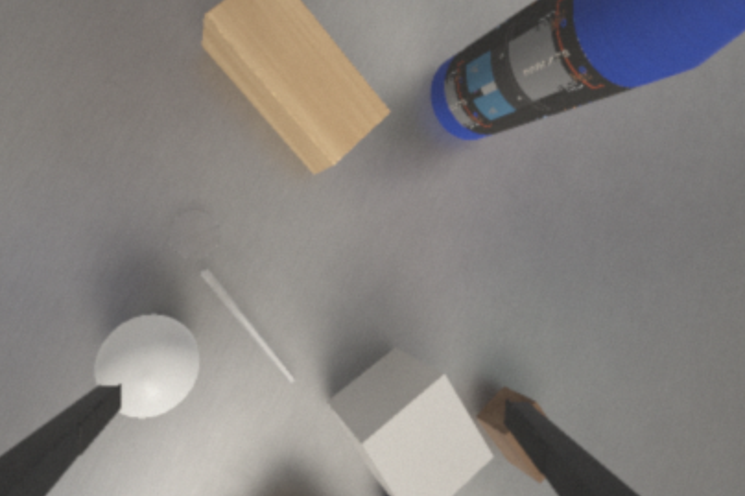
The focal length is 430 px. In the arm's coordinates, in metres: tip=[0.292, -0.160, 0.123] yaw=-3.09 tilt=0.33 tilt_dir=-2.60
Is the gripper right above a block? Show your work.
Block: pixel (412, 432)
Going straight down, the gripper lands at: (251, 321)
Offset right in the image ≈ 0.068 m
Offset up in the image ≈ -0.042 m
Image right, in the arm's axes = (cos(yaw), sin(yaw)) = (cos(-3.09), sin(-3.09)) = (-0.999, -0.052)
Image up, in the arm's axes = (-sin(yaw), cos(yaw)) = (0.052, -0.999)
Move = offset right × image right + offset up × image up = 0.068 × (-0.999, -0.052) + (-0.042) × (0.052, -0.999) = (-0.070, 0.038) m
New position = tip + move = (0.292, -0.160) + (-0.070, 0.038) = (0.222, -0.122) m
Distance to move = √((-0.070)² + 0.038²) = 0.080 m
Lined up (within 0.02 m)? 0.080 ≥ 0.02, so no
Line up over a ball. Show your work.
Ball: pixel (148, 364)
Going straight down, the gripper lands at: (251, 321)
Offset right in the image ≈ -0.047 m
Offset up in the image ≈ -0.009 m
Image right, in the arm's axes = (cos(yaw), sin(yaw)) = (cos(-3.09), sin(-3.09)) = (-0.999, -0.052)
Image up, in the arm's axes = (-sin(yaw), cos(yaw)) = (0.052, -0.999)
Move = offset right × image right + offset up × image up = -0.047 × (-0.999, -0.052) + (-0.009) × (0.052, -0.999) = (0.046, 0.011) m
New position = tip + move = (0.292, -0.160) + (0.046, 0.011) = (0.338, -0.149) m
Distance to move = √(0.046² + 0.011²) = 0.047 m
Lined up before the move (within 0.02 m)? 0.047 ≥ 0.02, so no
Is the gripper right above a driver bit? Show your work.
Driver bit: pixel (248, 325)
Going straight down, the gripper lands at: (251, 321)
Offset right in the image ≈ -0.002 m
Offset up in the image ≈ -0.002 m
Image right, in the arm's axes = (cos(yaw), sin(yaw)) = (cos(-3.09), sin(-3.09)) = (-0.999, -0.052)
Image up, in the arm's axes = (-sin(yaw), cos(yaw)) = (0.052, -0.999)
Move = offset right × image right + offset up × image up = -0.002 × (-0.999, -0.052) + (-0.002) × (0.052, -0.999) = (0.002, 0.002) m
New position = tip + move = (0.292, -0.160) + (0.002, 0.002) = (0.294, -0.158) m
Distance to move = √(0.002² + 0.002²) = 0.003 m
Lined up (within 0.02 m)? 0.003 < 0.02, so yes
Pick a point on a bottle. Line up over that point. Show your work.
Bottle: pixel (622, 21)
Going straight down, the gripper lands at: (251, 321)
Offset right in the image ≈ 0.104 m
Offset up in the image ≈ 0.123 m
Image right, in the arm's axes = (cos(yaw), sin(yaw)) = (cos(-3.09), sin(-3.09)) = (-0.999, -0.052)
Image up, in the arm's axes = (-sin(yaw), cos(yaw)) = (0.052, -0.999)
Move = offset right × image right + offset up × image up = 0.104 × (-0.999, -0.052) + 0.123 × (0.052, -0.999) = (-0.097, -0.128) m
New position = tip + move = (0.292, -0.160) + (-0.097, -0.128) = (0.195, -0.288) m
Distance to move = √((-0.097)² + (-0.128)²) = 0.161 m
Lined up before the move (within 0.02 m)? 0.161 ≥ 0.02, so no
